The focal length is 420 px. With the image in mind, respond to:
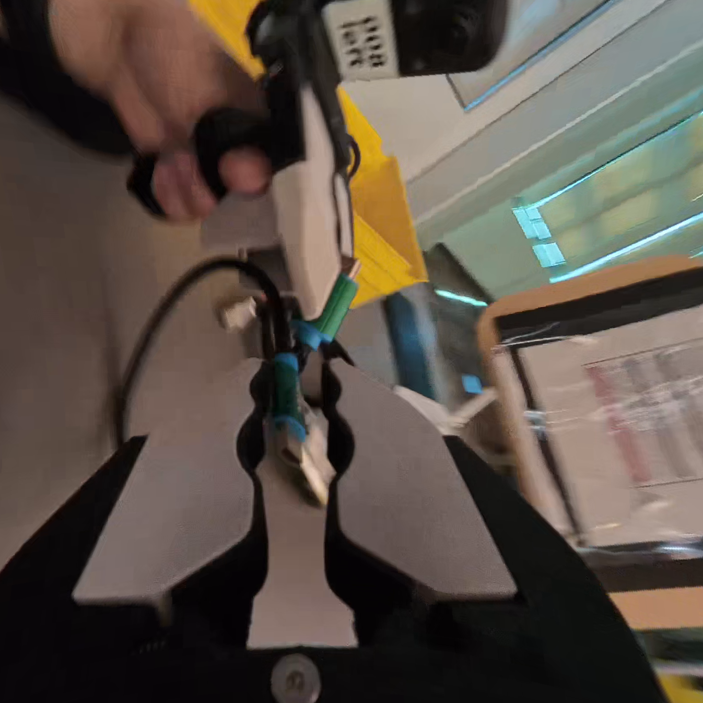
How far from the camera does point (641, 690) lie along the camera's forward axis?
0.054 meters

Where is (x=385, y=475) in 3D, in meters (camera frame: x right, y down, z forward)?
(0.006, 0.025, 0.085)

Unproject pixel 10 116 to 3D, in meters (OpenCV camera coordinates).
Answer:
(-0.218, -0.149, 0.257)

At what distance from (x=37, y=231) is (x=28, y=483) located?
15.3 cm

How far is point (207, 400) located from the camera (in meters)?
0.104

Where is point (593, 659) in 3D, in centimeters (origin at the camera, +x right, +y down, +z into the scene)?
(3.2, 4.1, 5.7)

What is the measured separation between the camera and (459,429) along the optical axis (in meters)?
0.664

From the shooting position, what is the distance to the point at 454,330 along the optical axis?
380.9cm

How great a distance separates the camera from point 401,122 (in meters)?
3.287

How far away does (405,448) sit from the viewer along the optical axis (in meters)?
0.093

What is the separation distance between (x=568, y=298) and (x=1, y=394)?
1.713 feet

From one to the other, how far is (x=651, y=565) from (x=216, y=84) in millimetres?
475

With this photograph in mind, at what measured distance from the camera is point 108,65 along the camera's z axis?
197 millimetres

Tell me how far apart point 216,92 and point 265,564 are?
204 mm

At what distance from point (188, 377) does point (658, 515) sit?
0.418 metres

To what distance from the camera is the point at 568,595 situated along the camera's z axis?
0.213 ft

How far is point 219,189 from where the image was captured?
181mm
